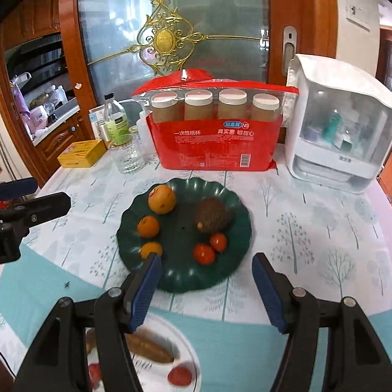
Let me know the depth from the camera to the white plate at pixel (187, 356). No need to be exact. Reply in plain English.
I'd say 19 cm.

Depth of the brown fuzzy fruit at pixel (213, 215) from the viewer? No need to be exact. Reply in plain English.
It's about 28 cm away.

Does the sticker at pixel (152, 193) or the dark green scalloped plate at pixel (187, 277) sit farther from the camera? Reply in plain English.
The sticker sits farther back.

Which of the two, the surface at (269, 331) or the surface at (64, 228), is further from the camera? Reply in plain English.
That's the surface at (64, 228).

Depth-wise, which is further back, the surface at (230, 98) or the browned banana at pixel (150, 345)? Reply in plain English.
Looks like the surface at (230, 98).

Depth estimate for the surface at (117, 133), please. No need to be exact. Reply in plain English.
Depth: 52 cm.

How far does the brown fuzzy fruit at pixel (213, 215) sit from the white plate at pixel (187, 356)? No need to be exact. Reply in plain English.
Estimated: 22 cm.

